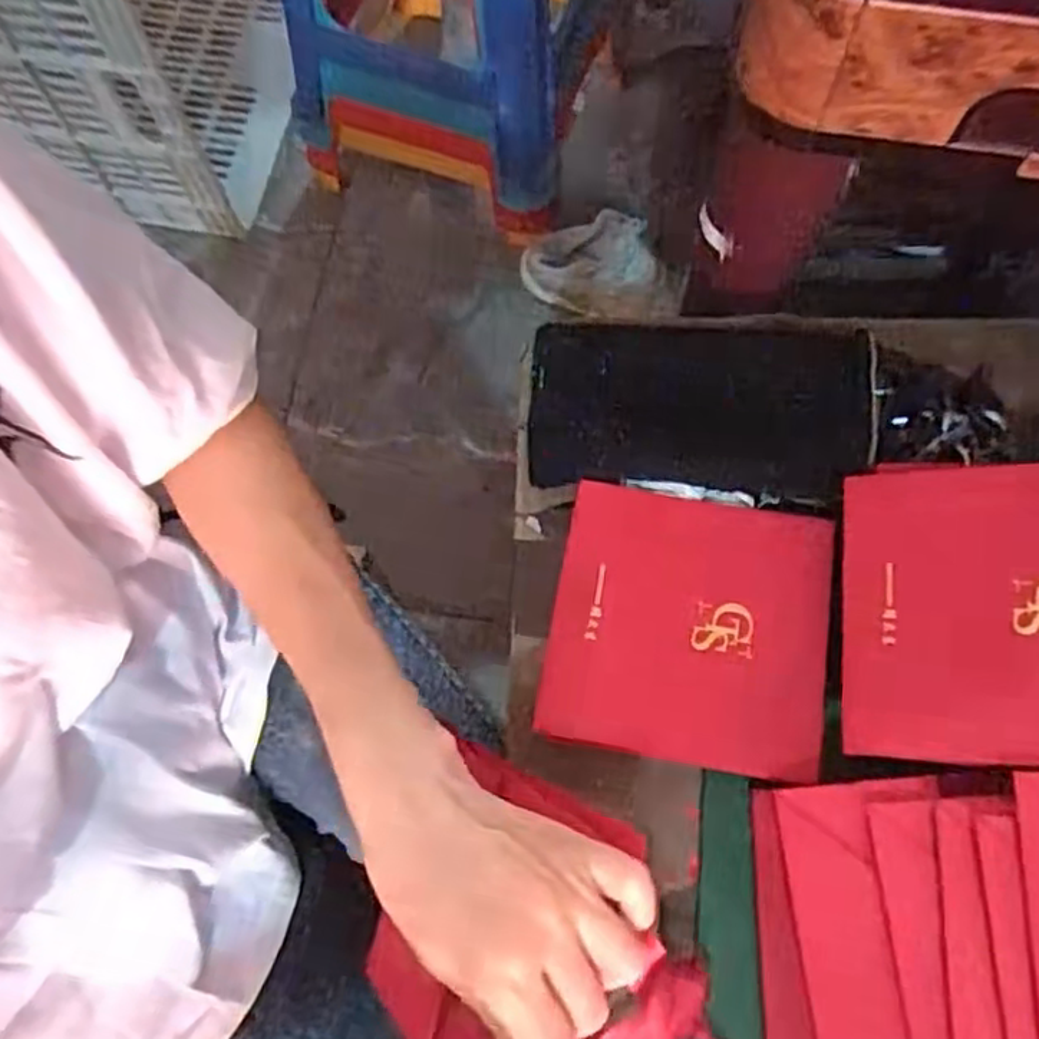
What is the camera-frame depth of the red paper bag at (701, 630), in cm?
44.6
